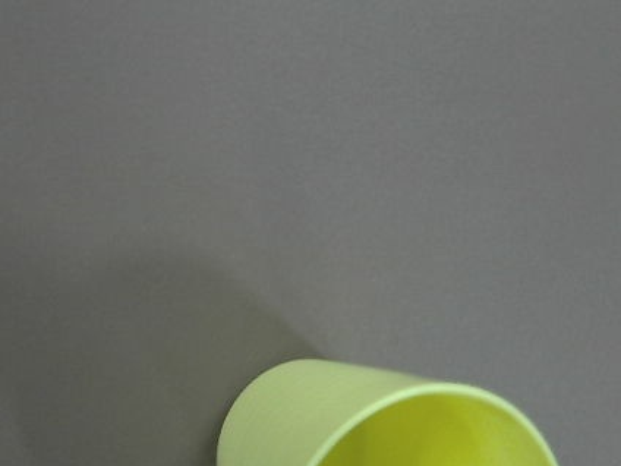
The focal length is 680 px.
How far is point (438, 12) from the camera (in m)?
0.249
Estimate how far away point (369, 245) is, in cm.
23.6
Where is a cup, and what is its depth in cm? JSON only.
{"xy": [358, 452], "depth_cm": 21.4}
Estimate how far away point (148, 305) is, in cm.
21.0
